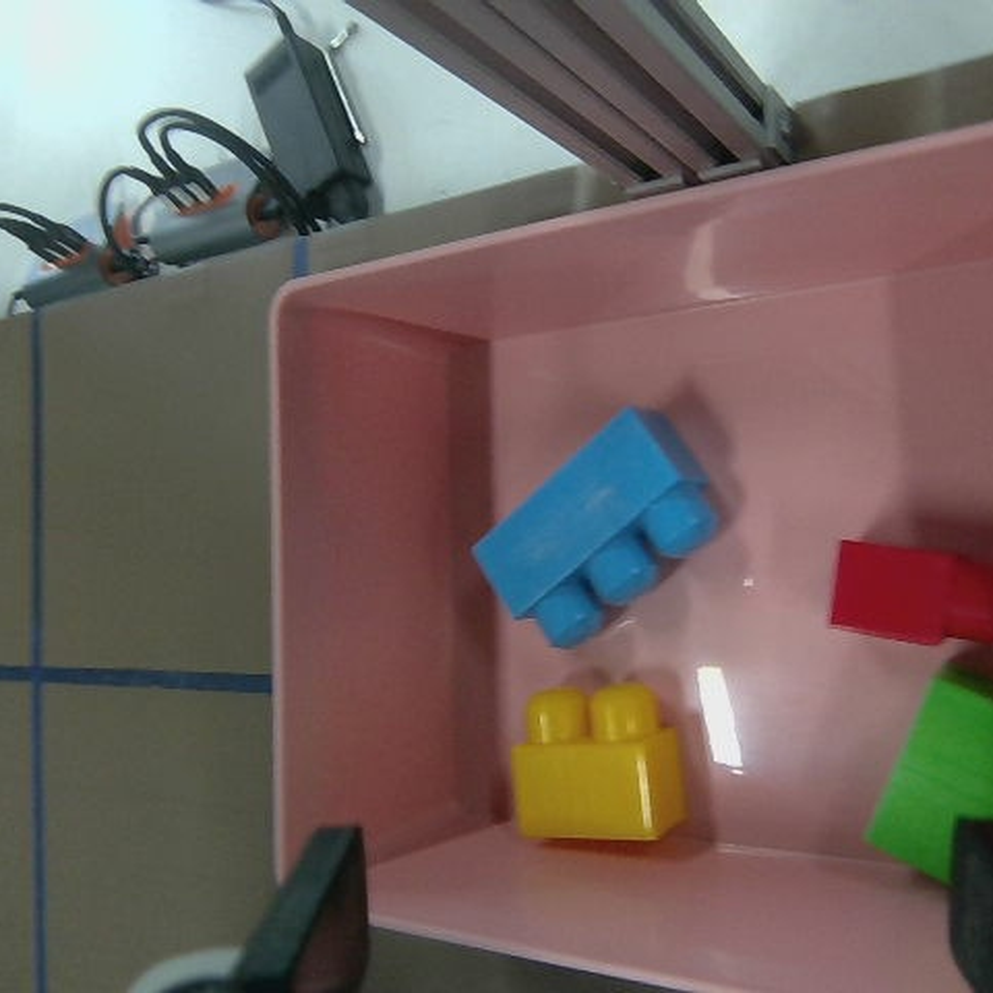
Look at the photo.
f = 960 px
> Checking alignment with the green block seen at (987, 756): does the arm go left or right?
right
> From the wrist camera, does the red block seen at (905, 594) show up left or right of the gripper?
right
> Suppose you drive the end effector forward by 41 centimeters. Would you still come up short of the yellow block seen at (607, 785)?
no
> From the camera, how far is the green block seen at (987, 756) (cm)? Roughly is fine.
31 centimeters
